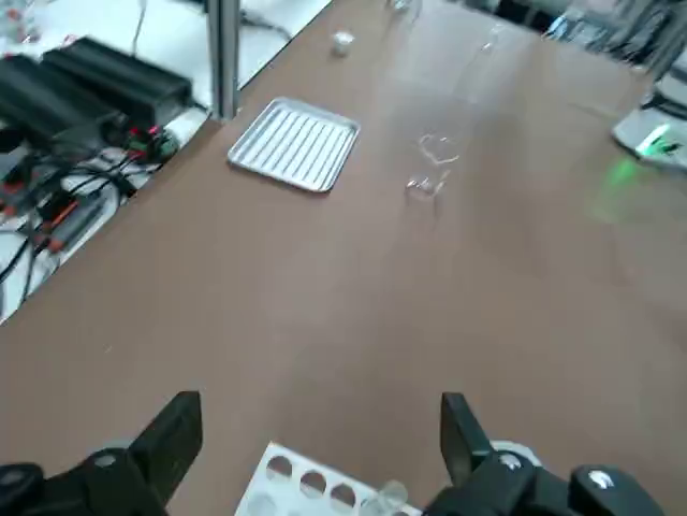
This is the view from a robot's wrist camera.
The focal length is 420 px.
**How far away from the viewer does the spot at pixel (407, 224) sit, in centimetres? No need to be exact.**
Around 75 cm.

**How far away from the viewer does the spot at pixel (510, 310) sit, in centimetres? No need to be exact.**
Around 67 cm.

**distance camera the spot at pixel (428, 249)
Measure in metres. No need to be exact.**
Close to 0.72 m.

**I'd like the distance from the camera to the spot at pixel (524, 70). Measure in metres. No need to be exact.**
Approximately 1.35 m.

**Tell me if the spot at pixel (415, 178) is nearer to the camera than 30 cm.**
no

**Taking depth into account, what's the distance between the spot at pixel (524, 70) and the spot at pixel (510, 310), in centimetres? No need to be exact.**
I get 103 cm.

